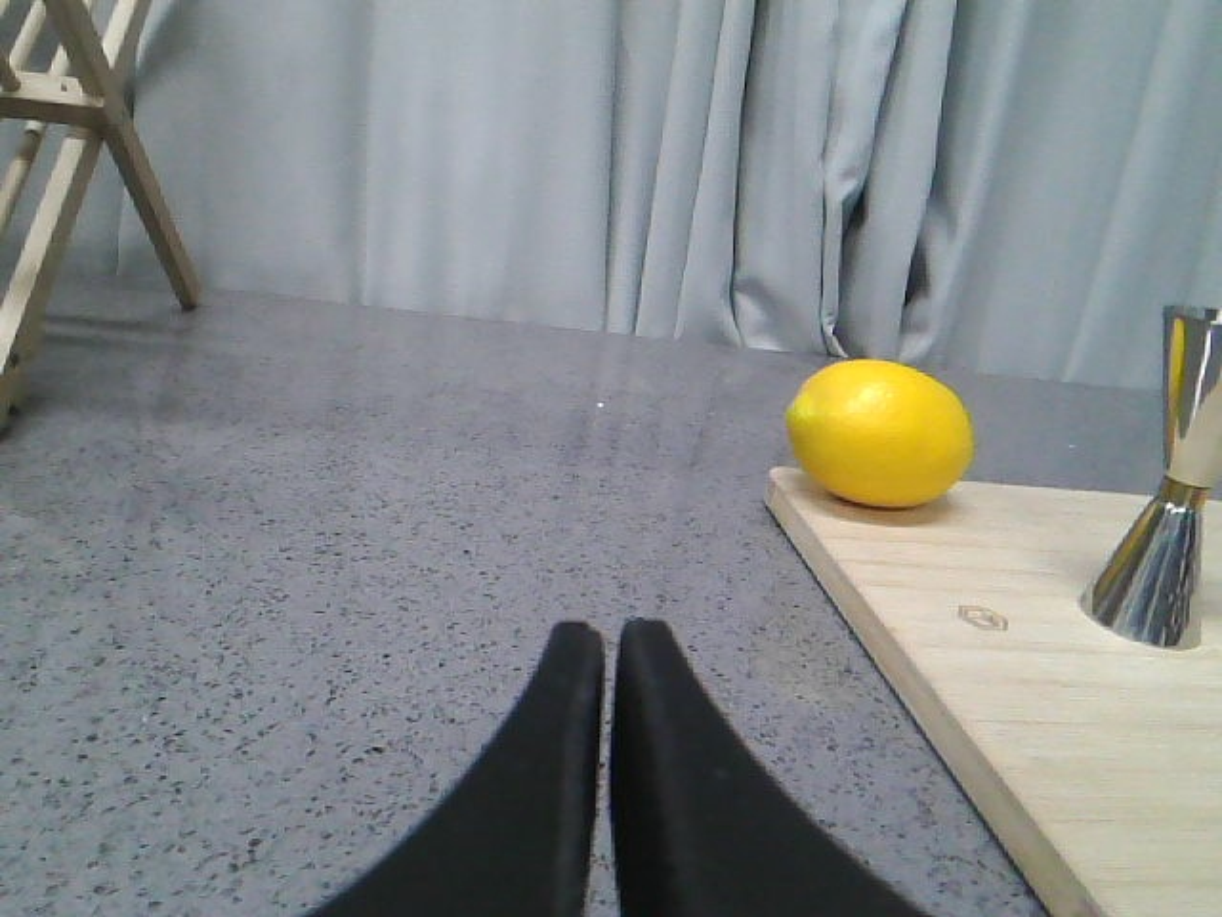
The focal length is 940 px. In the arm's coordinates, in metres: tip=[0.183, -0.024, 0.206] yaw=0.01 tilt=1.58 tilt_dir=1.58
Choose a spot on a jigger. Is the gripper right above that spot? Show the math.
Jigger: pixel (1169, 512)
Going straight down, the gripper lands: below the picture
Error right in the picture ≈ 0.208 m
Error up in the picture ≈ 0.205 m
Picture right, in the arm's axes = (cos(yaw), sin(yaw)) = (cos(0.01), sin(0.01)) = (1.000, 0.010)
Picture up, in the arm's axes = (-sin(yaw), cos(yaw)) = (-0.010, 1.000)
Move = error right * picture right + error up * picture up = 0.208 * (1.000, 0.010) + 0.205 * (-0.010, 1.000) = (0.206, 0.207) m
New position = tip + move = (0.183, -0.024) + (0.206, 0.207) = (0.389, 0.183) m
Distance to move = sqrt(0.206^2 + 0.207^2) = 0.292 m
Lined up (within 0.02 m)? 0.292 >= 0.02, so no
